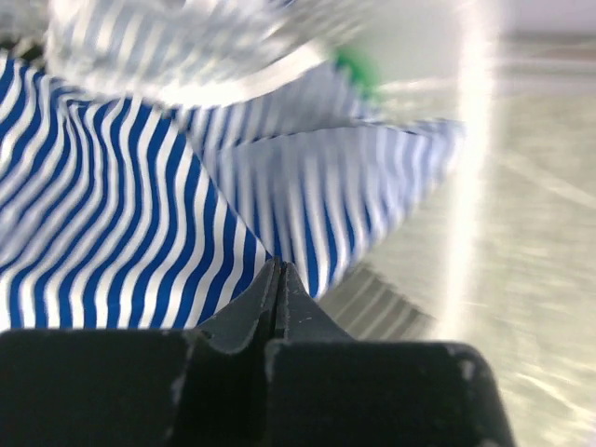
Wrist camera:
closer one (pixel [524, 218], pixel [30, 185]): pixel [30, 185]
range to pixel [91, 54]: 178mm
pixel [91, 54] / pixel [53, 160] distance: 58mm
